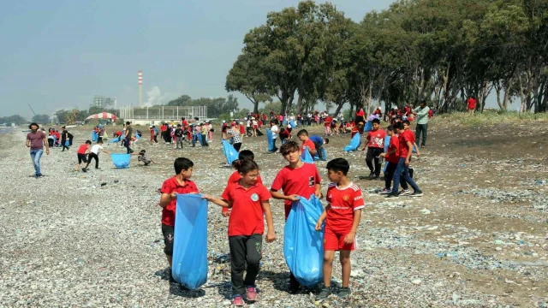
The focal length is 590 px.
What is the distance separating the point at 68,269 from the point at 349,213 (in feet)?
13.8

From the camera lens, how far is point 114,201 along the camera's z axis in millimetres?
15031

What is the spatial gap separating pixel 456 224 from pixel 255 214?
5.41 m

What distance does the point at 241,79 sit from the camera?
2763 inches

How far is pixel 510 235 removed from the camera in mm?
9406

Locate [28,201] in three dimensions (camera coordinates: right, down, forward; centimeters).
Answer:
(-636, 123, 1525)

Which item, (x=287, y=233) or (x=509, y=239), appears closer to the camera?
(x=287, y=233)

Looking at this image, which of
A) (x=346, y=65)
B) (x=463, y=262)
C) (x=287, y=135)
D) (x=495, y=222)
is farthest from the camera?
(x=346, y=65)

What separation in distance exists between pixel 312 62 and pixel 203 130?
624 inches

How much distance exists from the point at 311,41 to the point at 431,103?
1936cm

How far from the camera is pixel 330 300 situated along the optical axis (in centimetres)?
646

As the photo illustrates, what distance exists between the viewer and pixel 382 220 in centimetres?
1124

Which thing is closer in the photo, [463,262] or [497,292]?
[497,292]

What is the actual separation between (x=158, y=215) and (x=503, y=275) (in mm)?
7496

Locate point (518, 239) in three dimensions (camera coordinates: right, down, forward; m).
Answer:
(3.81, 1.33, 9.16)

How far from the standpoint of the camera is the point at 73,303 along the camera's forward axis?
6.62 meters

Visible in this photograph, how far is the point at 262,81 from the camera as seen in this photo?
218 ft

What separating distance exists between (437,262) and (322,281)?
7.35 ft

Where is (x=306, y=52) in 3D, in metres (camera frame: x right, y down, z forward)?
(2.69, -8.29, 48.09)

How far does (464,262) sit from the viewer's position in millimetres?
8039

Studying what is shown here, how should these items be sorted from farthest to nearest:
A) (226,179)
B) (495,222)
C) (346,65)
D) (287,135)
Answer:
(346,65) → (287,135) → (226,179) → (495,222)

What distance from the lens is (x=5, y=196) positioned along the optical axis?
1642cm

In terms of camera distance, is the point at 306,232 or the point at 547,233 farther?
the point at 547,233
